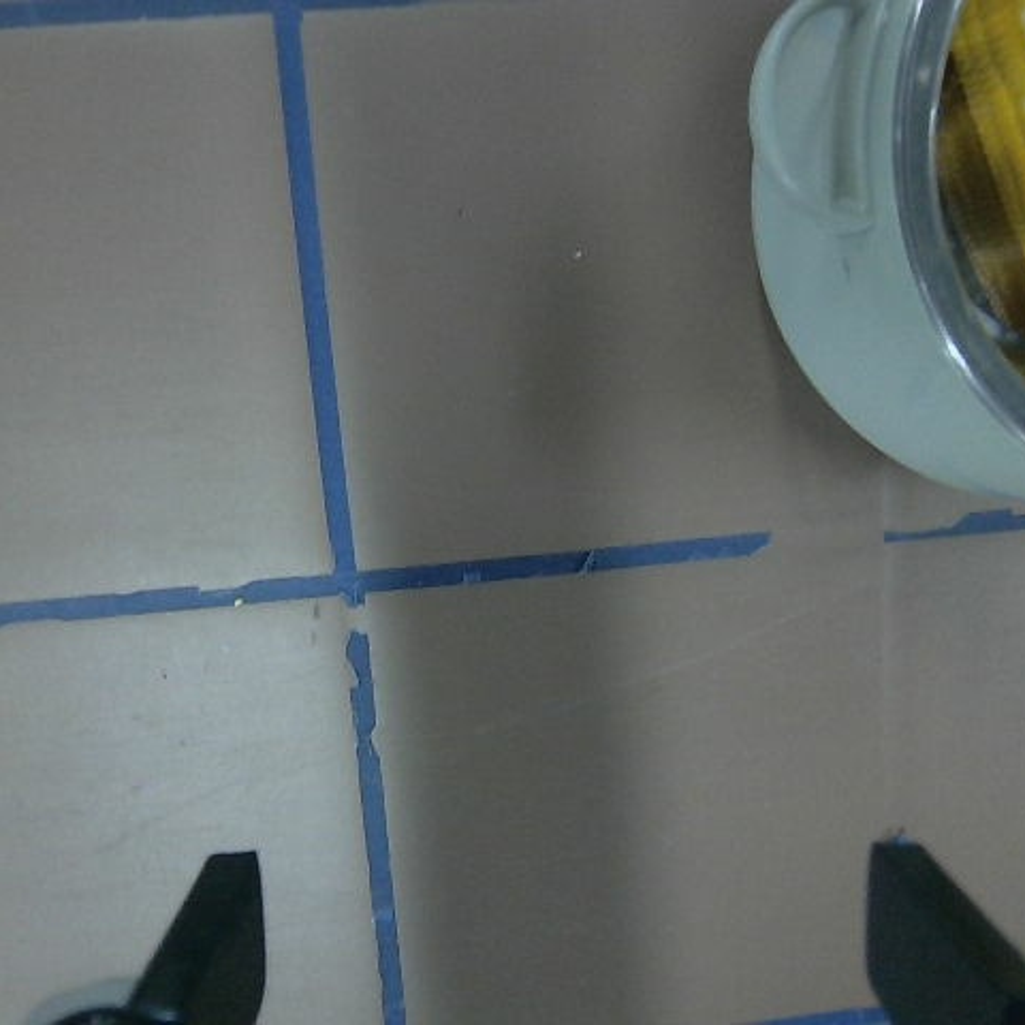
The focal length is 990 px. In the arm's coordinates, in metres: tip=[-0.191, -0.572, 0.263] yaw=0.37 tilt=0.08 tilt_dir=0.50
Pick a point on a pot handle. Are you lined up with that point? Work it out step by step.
Pot handle: at (842, 203)
Going straight down, the gripper lands at: (462, 587)
Gap right in the picture ≈ 0.111 m
Gap up in the picture ≈ 0.134 m
Picture right, in the arm's axes = (cos(yaw), sin(yaw)) = (cos(0.37), sin(0.37)) = (0.932, 0.362)
Picture up, in the arm's axes = (-sin(yaw), cos(yaw)) = (-0.362, 0.932)
Move = gap right × picture right + gap up × picture up = 0.111 × (0.932, 0.362) + 0.134 × (-0.362, 0.932) = (0.055, 0.165) m
Goal = tip + move = (-0.191, -0.572) + (0.055, 0.165) = (-0.136, -0.407) m
Length of the move = √(0.055² + 0.165²) = 0.174 m
Lined up (within 0.02 m)? 0.174 ≥ 0.02, so no
